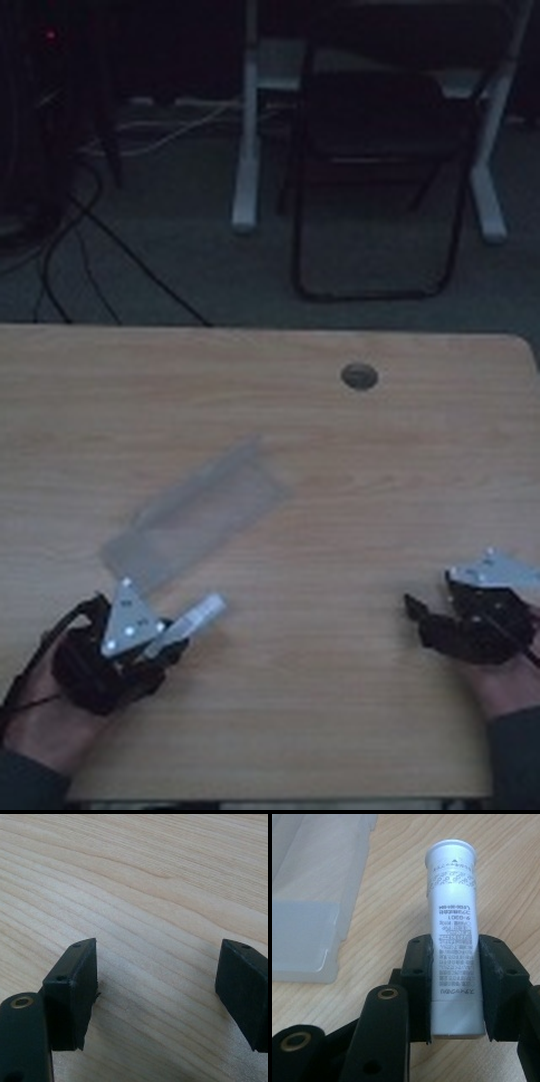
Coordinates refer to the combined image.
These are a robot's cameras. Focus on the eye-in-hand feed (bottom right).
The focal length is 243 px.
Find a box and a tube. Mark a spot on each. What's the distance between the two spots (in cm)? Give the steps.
Box: pixel (273, 902), depth ~ 14.1 cm
Tube: pixel (453, 934), depth ~ 9.8 cm
Offset across the image ~ 10.3 cm
Depth offset = 14.1 - 9.8 = 4.3 cm
Straight-line distance = sqrt(offset across the image**2 + depth offset**2) = sqrt(10.3**2 + 4.3**2) = 11.2 cm
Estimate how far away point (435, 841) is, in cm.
19.7
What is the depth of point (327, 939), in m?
0.132
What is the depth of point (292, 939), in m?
0.130
